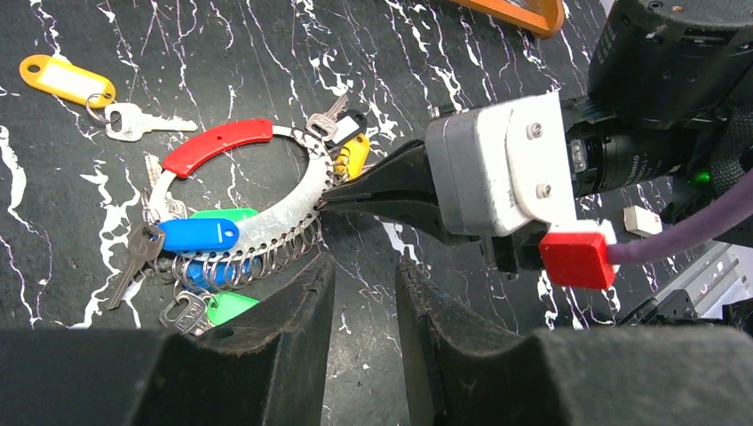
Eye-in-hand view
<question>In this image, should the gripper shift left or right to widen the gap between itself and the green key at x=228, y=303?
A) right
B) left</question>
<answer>A</answer>
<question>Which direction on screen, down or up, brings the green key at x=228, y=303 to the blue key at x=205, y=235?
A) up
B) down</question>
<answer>A</answer>
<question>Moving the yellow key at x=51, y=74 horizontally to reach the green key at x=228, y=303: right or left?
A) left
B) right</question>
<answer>B</answer>
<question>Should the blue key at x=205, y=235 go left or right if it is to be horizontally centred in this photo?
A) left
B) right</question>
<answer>B</answer>
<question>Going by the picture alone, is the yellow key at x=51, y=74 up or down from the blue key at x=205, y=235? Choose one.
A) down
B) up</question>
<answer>B</answer>
